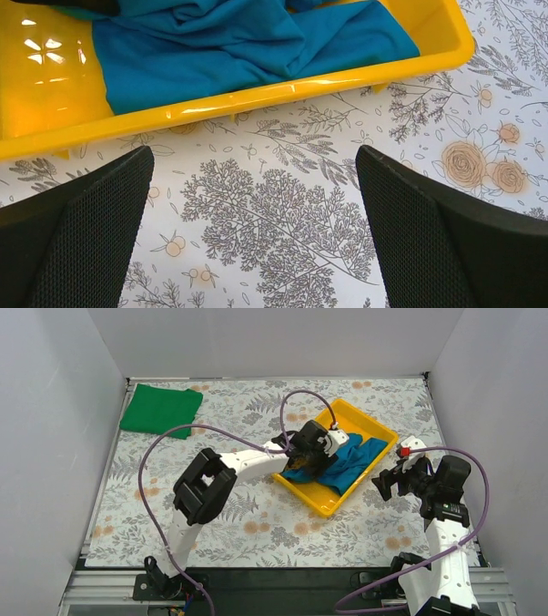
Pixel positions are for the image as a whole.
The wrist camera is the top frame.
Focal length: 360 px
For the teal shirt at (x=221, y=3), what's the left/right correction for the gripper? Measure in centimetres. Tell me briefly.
2.5 cm left or so.
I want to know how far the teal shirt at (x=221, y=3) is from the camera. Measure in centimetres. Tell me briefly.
Estimated at 24.9 cm.
